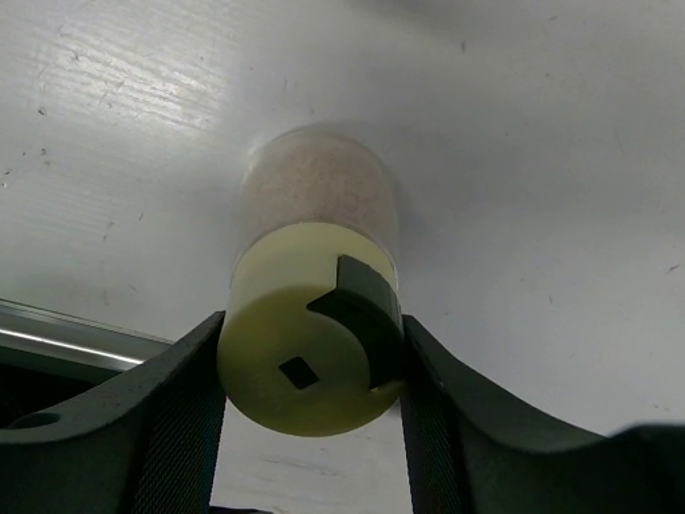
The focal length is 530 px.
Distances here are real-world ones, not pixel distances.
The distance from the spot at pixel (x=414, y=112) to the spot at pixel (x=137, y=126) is 10.5 cm.
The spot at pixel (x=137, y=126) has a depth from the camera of 19.6 cm.
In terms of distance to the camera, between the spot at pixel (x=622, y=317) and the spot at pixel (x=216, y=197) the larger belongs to the spot at pixel (x=622, y=317).
